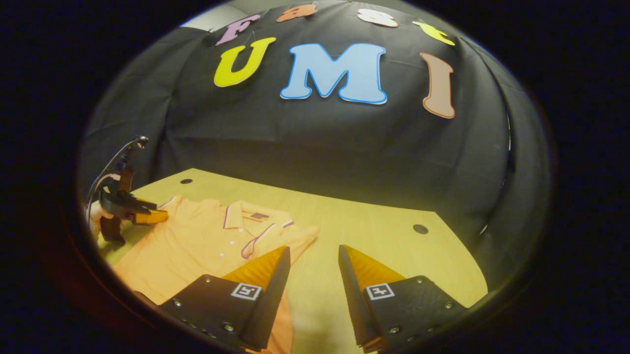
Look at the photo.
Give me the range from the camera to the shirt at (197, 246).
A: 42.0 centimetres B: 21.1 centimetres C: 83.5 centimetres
B
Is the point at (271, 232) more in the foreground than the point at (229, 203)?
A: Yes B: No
A
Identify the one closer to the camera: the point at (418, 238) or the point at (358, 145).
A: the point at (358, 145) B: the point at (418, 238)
B
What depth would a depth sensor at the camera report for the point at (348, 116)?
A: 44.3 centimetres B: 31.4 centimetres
A
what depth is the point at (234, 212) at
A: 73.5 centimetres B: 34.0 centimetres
B
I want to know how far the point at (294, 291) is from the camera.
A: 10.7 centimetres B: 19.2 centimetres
B
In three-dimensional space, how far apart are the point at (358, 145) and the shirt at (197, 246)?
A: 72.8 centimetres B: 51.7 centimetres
B
